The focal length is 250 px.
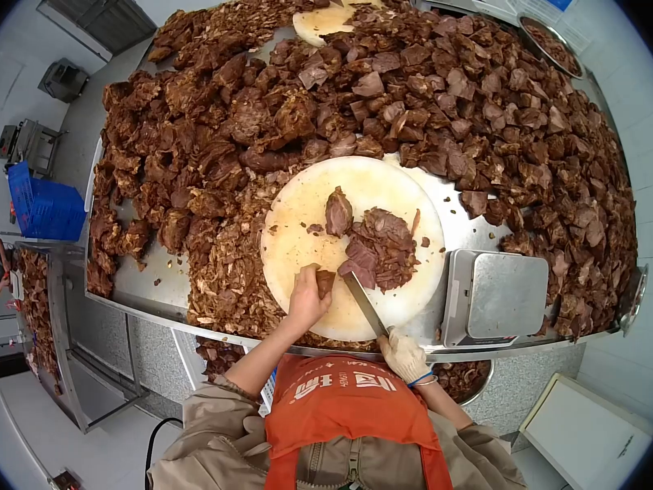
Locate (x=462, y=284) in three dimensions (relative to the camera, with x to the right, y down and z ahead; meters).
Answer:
(0.299, 0.084, 0.491)

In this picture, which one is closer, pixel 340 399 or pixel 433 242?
pixel 340 399

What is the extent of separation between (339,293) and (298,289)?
0.125 m

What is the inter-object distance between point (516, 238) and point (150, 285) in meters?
1.070

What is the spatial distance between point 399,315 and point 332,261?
203 mm

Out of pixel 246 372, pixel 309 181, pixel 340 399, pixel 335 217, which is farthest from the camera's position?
pixel 309 181

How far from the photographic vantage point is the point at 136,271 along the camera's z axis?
2.150 ft

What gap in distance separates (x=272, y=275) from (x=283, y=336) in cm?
18.6

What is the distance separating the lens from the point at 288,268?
0.581m

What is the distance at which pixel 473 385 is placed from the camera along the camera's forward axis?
1.229m

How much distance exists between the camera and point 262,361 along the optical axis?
396 mm

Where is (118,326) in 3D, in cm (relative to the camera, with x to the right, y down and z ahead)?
(-176.7, 69.3, 152.0)

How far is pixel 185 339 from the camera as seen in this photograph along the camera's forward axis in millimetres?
1110

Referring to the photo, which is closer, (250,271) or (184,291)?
(250,271)

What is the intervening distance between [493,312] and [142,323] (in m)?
2.149

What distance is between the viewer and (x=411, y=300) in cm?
55.2

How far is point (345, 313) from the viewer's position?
565mm

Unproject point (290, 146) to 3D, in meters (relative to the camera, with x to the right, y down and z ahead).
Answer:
(-0.088, -0.244, 0.585)

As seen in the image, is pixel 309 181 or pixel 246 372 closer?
pixel 246 372

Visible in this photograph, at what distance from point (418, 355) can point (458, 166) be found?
0.435 metres

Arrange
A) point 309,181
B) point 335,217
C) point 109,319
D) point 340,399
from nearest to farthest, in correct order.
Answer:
point 340,399, point 335,217, point 309,181, point 109,319

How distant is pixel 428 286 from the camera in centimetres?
55.0

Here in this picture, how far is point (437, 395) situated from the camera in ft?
1.238
